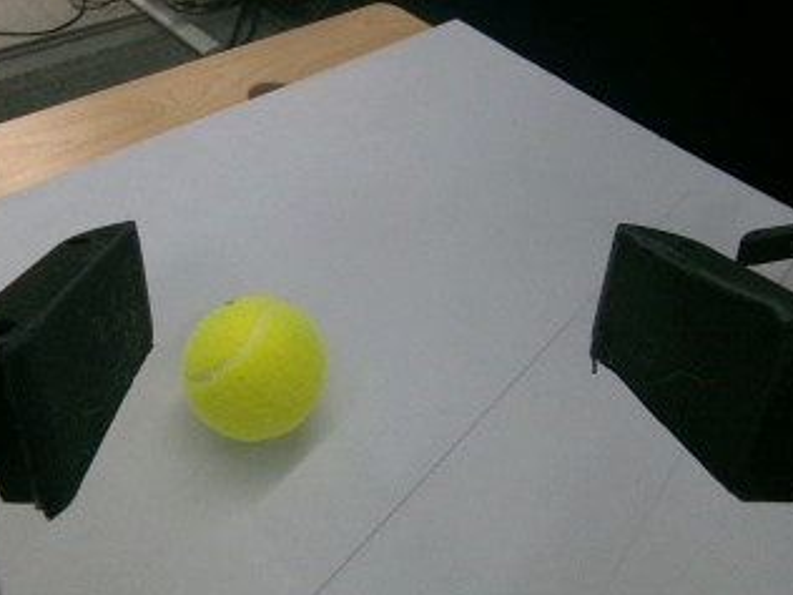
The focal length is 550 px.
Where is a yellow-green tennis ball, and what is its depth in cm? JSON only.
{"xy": [254, 350], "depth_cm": 22.9}
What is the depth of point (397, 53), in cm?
53.7
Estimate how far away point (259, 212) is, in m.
0.365
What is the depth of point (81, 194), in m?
0.352
